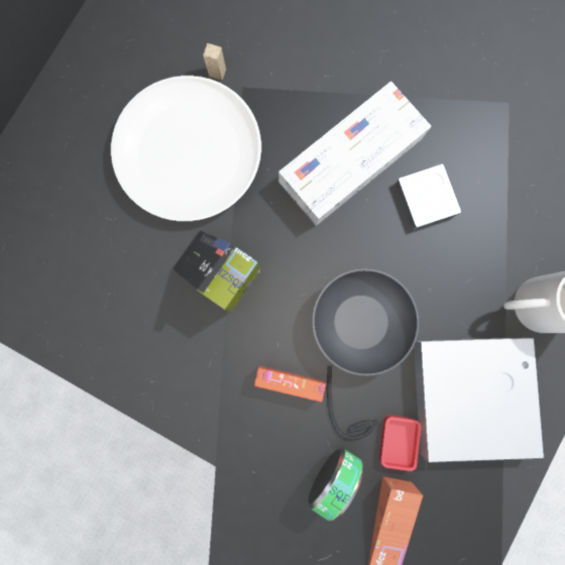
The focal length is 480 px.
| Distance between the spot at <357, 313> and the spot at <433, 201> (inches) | 7.6 |
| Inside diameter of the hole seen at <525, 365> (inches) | 0.4 |
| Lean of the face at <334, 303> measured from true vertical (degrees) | 60 |
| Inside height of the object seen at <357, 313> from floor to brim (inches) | 1.4 |
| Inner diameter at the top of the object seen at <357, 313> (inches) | 5.4 |
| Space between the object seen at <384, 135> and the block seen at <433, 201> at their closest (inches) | 1.0 |
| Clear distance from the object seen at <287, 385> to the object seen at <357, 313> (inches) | 1.1 |
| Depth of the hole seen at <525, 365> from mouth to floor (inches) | 0.3 |
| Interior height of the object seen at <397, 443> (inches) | 0.5 |
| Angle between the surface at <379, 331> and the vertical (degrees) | 89 |
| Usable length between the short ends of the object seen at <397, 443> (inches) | 2.4 |
